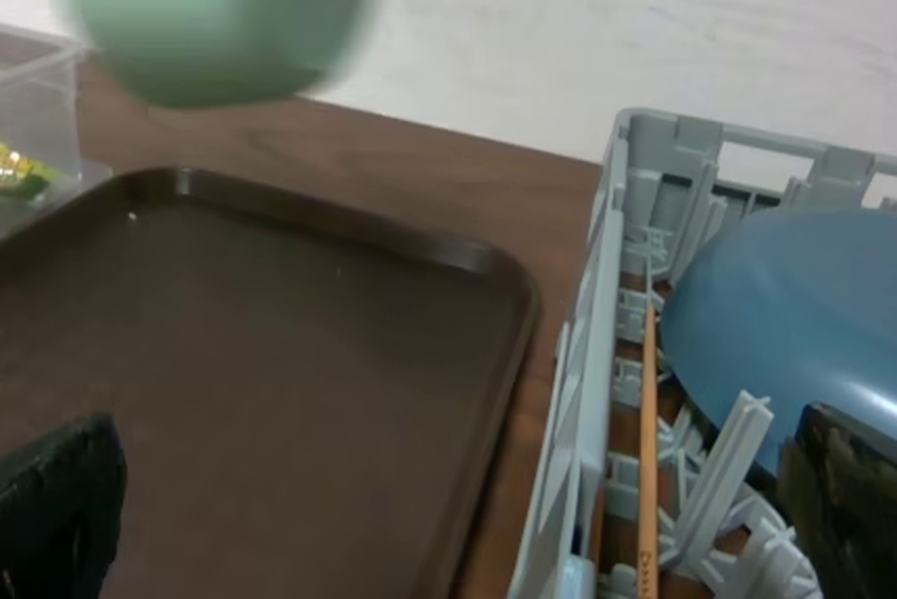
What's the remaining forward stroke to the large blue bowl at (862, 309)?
About 15.4 centimeters
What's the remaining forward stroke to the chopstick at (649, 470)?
About 14.3 centimeters
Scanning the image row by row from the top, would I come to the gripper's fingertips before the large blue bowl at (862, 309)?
No
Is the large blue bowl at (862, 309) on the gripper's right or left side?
Right
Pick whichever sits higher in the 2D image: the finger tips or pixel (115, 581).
The finger tips
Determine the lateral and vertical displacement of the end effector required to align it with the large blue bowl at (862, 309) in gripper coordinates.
Right 16.3 centimeters and down 7.0 centimeters
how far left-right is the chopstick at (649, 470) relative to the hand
Right 8.6 centimeters
